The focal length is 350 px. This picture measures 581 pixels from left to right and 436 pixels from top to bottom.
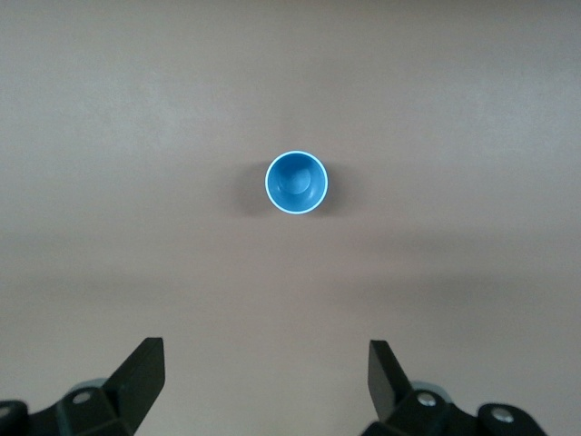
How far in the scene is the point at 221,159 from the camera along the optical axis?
21.14 inches

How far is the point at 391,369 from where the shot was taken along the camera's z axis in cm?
12.2

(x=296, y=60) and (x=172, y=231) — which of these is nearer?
(x=296, y=60)

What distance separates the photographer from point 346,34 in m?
0.505

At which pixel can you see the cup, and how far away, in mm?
[296,182], 541 mm

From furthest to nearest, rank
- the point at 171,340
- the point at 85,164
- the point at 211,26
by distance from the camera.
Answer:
1. the point at 171,340
2. the point at 85,164
3. the point at 211,26

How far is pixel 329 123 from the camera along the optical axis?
0.526m

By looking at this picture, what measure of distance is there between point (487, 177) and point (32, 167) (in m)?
0.706

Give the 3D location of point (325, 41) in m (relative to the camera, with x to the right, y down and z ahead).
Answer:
(0.047, -0.258, 0.507)

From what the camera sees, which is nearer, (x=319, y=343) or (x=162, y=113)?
(x=162, y=113)

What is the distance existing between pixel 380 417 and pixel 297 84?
1.563 feet

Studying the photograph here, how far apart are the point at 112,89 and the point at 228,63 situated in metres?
0.179

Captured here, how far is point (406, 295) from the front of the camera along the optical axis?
1.867 feet

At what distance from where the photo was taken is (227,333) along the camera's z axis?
0.583m

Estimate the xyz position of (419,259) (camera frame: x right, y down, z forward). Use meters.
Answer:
(0.202, 0.064, 0.559)

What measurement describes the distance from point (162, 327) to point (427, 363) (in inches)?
17.66

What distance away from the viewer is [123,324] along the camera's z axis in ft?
1.912

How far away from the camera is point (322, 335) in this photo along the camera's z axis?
1.910 ft
